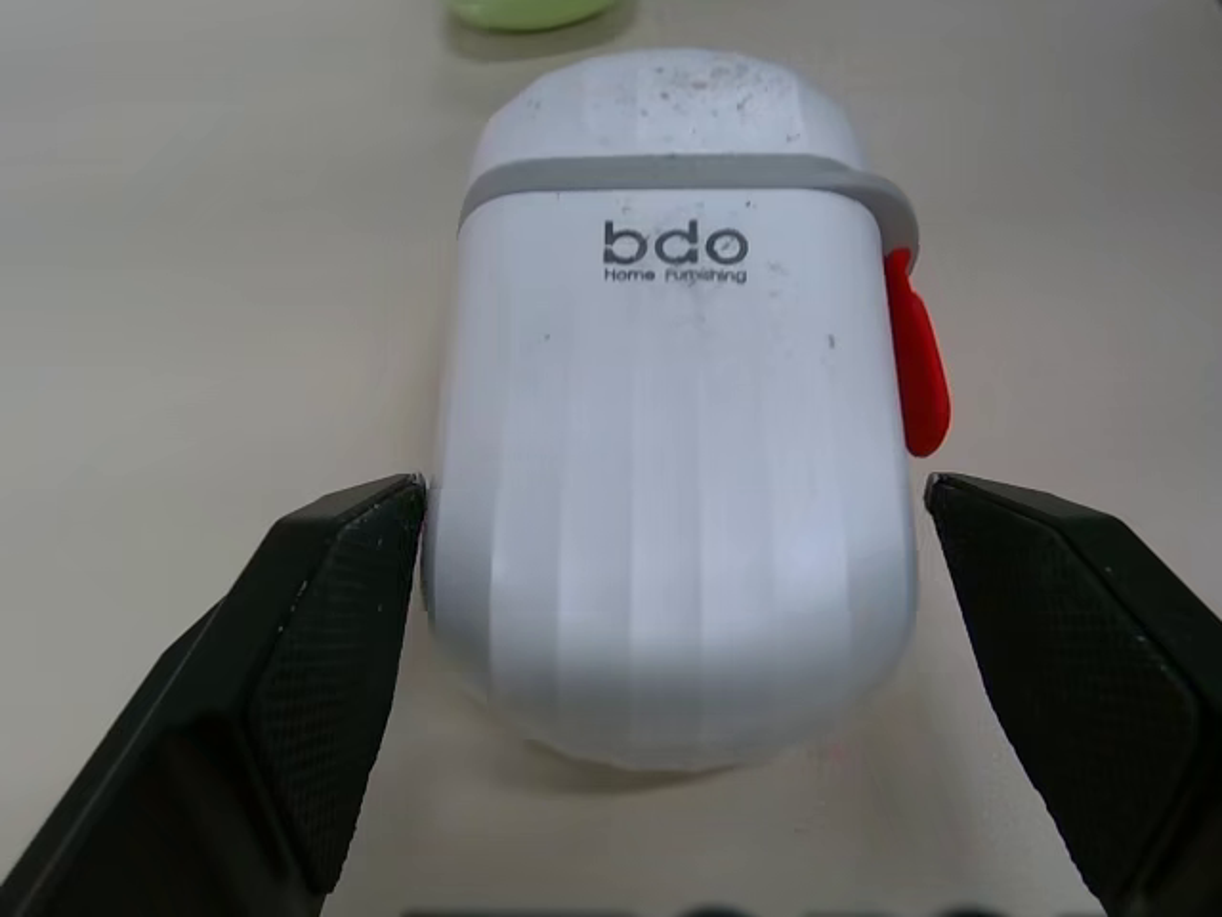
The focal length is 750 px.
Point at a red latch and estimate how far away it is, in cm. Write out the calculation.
Location: (915, 352)
Opposite edges: (907, 251), (931, 452)
Apparent span = sqrt((931 - 907)**2 + (452 - 251)**2) = 202 px
Physical span ~ 3.2 cm
Distance from the camera = focal length * physical span / apparent span = 750 * 3.2 / 202 = 11.9 cm
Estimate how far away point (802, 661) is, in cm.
7.9
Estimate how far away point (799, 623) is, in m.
0.08
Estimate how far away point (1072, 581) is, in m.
0.07
